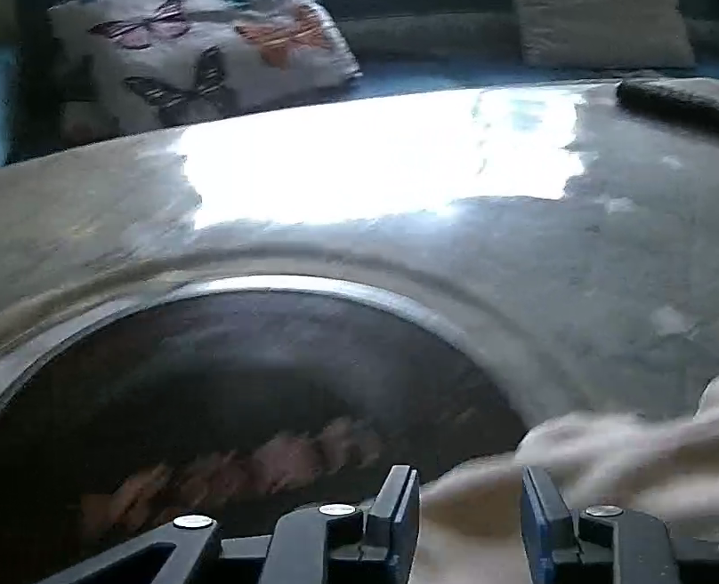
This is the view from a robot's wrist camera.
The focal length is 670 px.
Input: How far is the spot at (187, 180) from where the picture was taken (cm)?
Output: 42.1 centimeters from the camera.
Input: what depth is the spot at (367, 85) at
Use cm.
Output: 156.4 centimeters or so.
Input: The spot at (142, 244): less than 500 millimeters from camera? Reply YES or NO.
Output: YES
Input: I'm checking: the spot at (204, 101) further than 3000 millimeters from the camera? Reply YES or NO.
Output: NO
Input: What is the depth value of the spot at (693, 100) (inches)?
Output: 20.6 inches, roughly.
